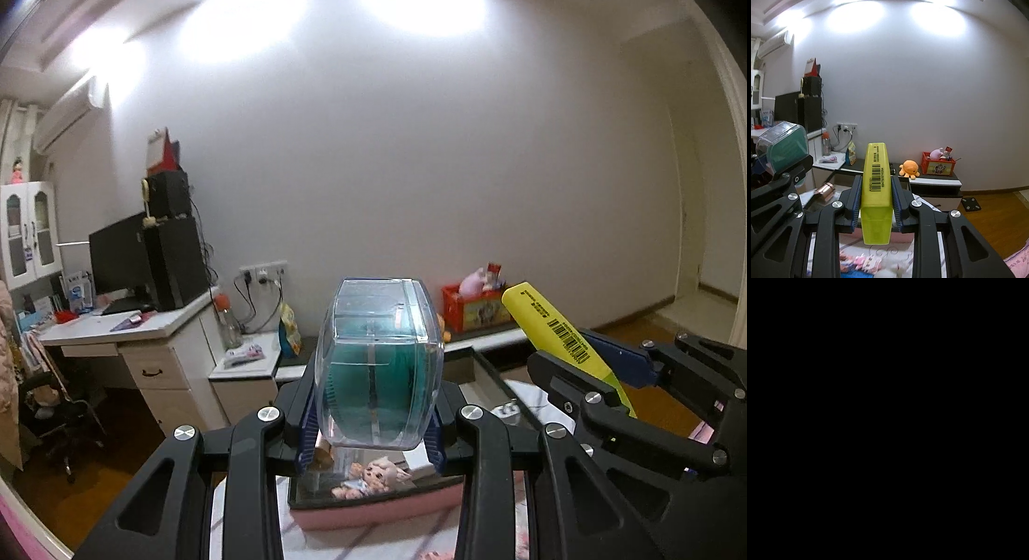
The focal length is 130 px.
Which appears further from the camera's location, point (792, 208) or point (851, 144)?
point (851, 144)

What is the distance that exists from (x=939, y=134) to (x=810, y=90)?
1.379m

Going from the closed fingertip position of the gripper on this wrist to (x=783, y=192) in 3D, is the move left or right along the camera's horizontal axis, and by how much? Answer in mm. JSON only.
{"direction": "left", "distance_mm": 61}

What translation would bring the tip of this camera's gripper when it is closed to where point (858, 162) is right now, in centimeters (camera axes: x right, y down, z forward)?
(-32.2, 20.0, 122.1)

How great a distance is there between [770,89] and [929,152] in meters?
2.448

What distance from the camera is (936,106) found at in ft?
4.180

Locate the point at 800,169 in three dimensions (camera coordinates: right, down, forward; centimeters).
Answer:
(-7.8, 2.6, 9.5)

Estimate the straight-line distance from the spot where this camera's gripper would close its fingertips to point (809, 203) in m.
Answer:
0.260

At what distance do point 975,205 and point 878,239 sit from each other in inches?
67.68

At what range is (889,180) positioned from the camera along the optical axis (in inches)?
3.97

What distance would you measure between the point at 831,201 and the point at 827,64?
1485 mm

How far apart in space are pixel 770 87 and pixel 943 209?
111.90 inches

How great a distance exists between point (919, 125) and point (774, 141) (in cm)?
132.0

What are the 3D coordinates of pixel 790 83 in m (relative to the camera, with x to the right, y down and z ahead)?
(-1.316, -0.788, 1.289)

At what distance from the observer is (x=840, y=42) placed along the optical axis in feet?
3.765

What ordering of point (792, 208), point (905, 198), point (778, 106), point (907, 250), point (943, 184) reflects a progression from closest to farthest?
point (792, 208) < point (905, 198) < point (907, 250) < point (943, 184) < point (778, 106)

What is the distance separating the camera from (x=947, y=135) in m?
1.335

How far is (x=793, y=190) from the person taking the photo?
0.228ft

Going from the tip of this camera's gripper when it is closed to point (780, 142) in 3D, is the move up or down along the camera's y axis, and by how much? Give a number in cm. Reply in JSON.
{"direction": "up", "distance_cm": 4.2}

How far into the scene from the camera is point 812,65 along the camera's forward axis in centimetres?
99.6

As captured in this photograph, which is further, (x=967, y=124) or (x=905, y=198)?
(x=967, y=124)

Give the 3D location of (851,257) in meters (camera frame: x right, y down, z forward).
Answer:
(-0.067, 0.229, 0.170)

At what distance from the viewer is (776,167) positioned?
0.076 meters

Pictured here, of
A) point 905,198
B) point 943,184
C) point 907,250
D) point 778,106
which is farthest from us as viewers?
point 778,106

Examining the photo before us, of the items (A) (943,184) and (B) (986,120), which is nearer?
(A) (943,184)

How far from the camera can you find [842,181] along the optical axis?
44.3cm

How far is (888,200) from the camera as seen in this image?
86mm
